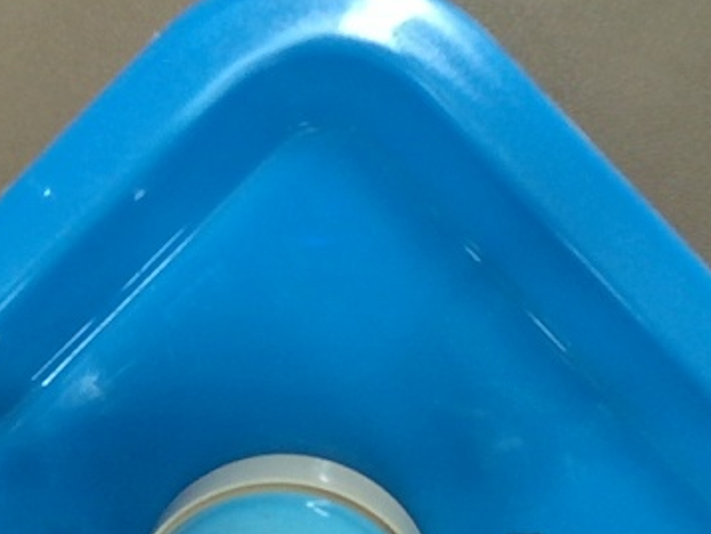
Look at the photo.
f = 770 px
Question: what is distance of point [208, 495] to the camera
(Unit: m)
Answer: 0.147 m.

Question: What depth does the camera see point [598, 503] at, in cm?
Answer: 16.0 cm.

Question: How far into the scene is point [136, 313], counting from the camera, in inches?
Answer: 6.1 in.

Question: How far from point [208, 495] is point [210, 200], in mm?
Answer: 57 mm.

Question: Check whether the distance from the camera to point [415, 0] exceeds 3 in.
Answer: Yes.

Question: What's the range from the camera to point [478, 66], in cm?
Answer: 12.7 cm.

